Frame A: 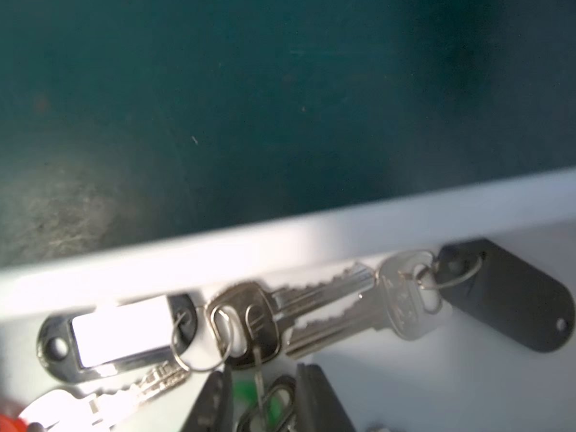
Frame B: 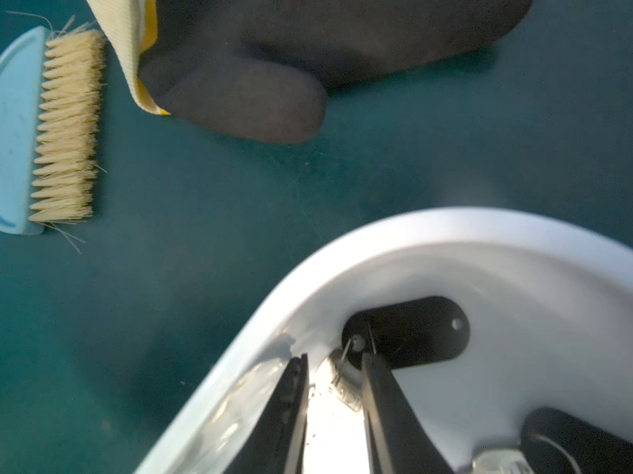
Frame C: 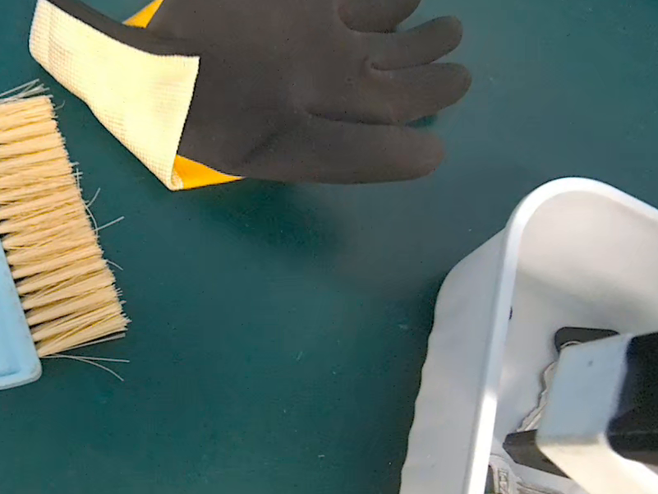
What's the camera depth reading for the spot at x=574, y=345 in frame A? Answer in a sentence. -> The range from the camera to the spot at x=574, y=345 in frame A is 4.7 inches.
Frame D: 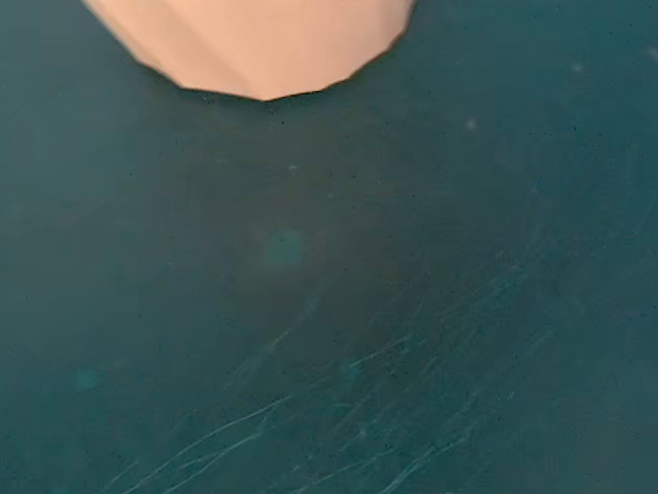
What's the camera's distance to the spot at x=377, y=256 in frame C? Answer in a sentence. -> Seen from the camera, the spot at x=377, y=256 in frame C lies at a depth of 11.0 inches.
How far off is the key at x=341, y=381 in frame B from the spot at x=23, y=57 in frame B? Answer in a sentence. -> The key at x=341, y=381 in frame B lies at a distance from the spot at x=23, y=57 in frame B of about 10.2 inches.
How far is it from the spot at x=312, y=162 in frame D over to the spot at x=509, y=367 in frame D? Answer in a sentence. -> The Euclidean distance from the spot at x=312, y=162 in frame D to the spot at x=509, y=367 in frame D measures 4.7 inches.
